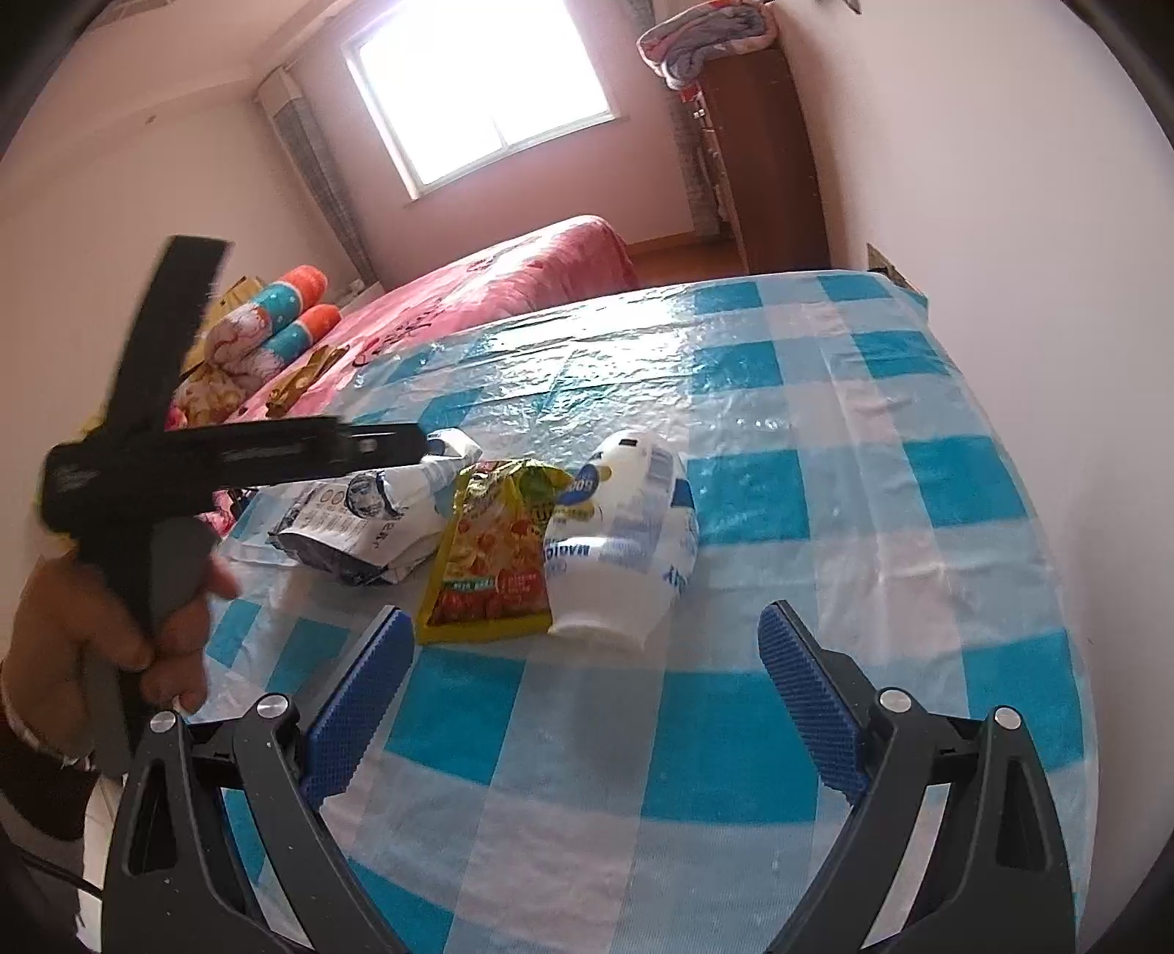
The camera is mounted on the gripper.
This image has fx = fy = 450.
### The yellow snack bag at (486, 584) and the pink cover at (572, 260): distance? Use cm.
Approx. 124.3 cm.

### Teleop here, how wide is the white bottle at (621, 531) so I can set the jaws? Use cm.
Approx. 5.9 cm.

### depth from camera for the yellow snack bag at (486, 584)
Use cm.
Approx. 18.8 cm.

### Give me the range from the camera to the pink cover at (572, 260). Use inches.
Approx. 47.8 in.

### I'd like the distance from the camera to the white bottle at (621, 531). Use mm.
Approx. 173 mm.

